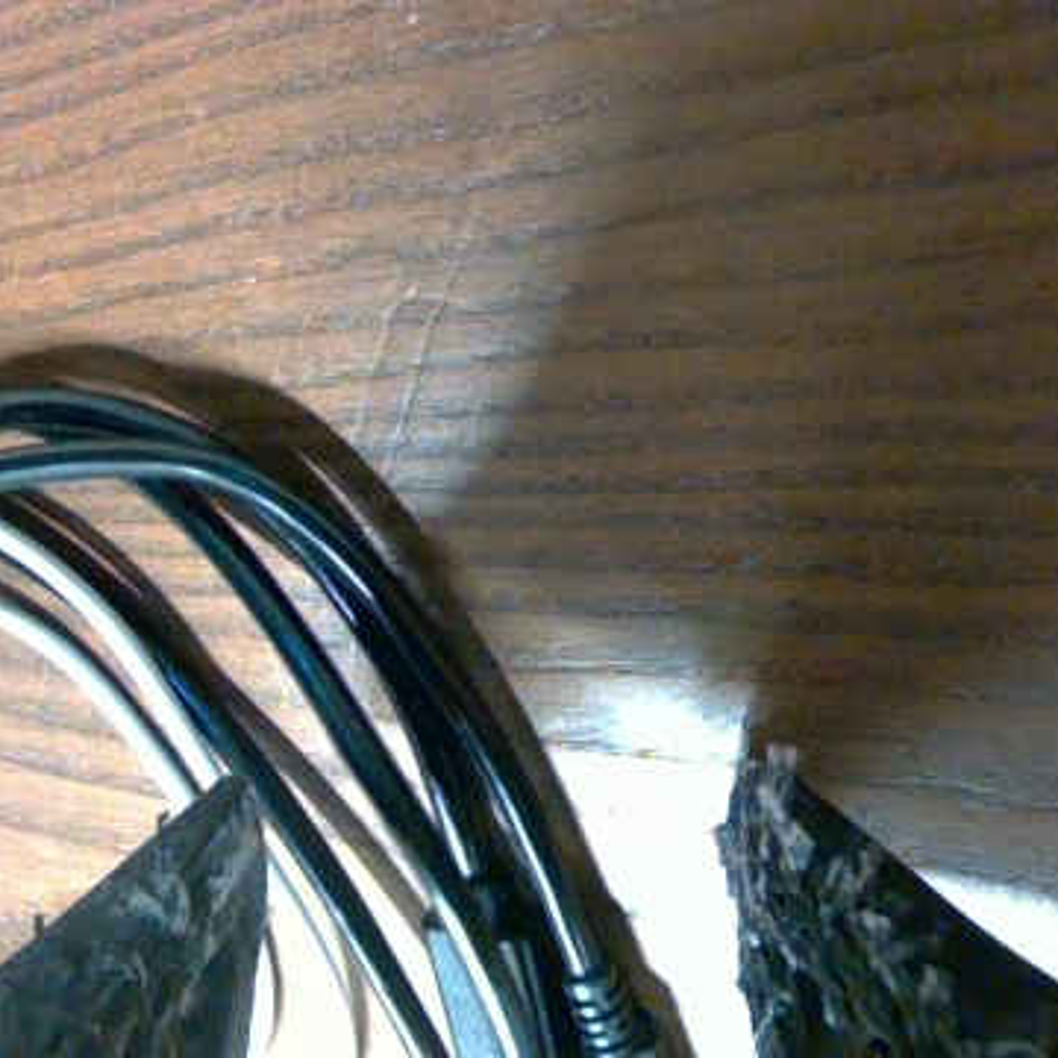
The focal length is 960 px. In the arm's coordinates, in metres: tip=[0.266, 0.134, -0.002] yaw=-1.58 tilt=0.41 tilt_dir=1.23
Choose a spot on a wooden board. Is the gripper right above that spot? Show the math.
Wooden board: pixel (847, 324)
Spot straight below the gripper: (514, 824)
Gap right in the picture ≈ 0.028 m
Gap up in the picture ≈ 0.053 m
Picture right, in the arm's axes = (cos(yaw), sin(yaw)) = (cos(-1.58), sin(-1.58)) = (-0.009, -1.000)
Picture up, in the arm's axes = (-sin(yaw), cos(yaw)) = (1.000, -0.009)
Move = gap right × picture right + gap up × picture up = 0.028 × (-0.009, -1.000) + 0.053 × (1.000, -0.009) = (0.053, -0.028) m
New position = tip + move = (0.266, 0.134) + (0.053, -0.028) = (0.319, 0.106) m
Distance to move = √(0.053² + (-0.028)²) = 0.060 m
Lined up (within 0.02 m)? 0.060 ≥ 0.02, so no
